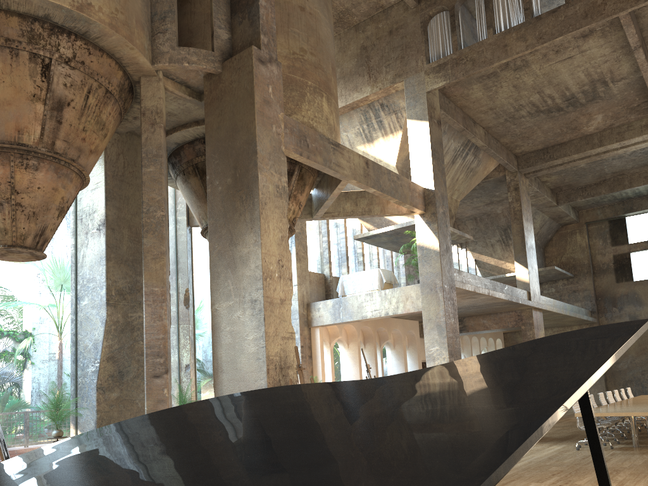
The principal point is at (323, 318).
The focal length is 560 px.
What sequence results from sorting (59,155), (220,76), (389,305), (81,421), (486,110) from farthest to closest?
1. (486,110)
2. (389,305)
3. (81,421)
4. (220,76)
5. (59,155)

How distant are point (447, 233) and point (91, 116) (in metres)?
8.85

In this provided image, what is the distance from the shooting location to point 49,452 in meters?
1.19

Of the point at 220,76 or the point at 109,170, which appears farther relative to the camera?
the point at 109,170

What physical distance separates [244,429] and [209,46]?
10743 mm

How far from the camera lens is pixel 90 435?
1.26 metres

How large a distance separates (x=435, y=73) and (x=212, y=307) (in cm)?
940

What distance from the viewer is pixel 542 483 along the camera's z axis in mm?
7875

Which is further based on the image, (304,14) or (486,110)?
(486,110)

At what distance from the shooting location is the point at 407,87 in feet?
47.3

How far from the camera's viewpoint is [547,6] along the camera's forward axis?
18445mm

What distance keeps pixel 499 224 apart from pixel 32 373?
35.0 metres

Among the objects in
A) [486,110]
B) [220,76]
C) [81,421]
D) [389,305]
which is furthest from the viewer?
[486,110]

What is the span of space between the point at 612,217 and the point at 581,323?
5.28 meters

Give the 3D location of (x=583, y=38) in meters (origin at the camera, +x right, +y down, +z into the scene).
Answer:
(6.14, -6.61, 13.17)

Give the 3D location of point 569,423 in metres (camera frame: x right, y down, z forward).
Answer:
(7.58, 3.25, 17.14)

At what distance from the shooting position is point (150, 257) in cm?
806

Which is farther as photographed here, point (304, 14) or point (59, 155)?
point (304, 14)

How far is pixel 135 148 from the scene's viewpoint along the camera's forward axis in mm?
10428

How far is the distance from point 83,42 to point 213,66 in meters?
1.79

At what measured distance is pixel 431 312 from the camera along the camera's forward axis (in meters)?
13.6

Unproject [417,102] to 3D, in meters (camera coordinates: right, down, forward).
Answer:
(2.40, -5.49, 14.18)

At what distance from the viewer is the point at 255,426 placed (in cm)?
97
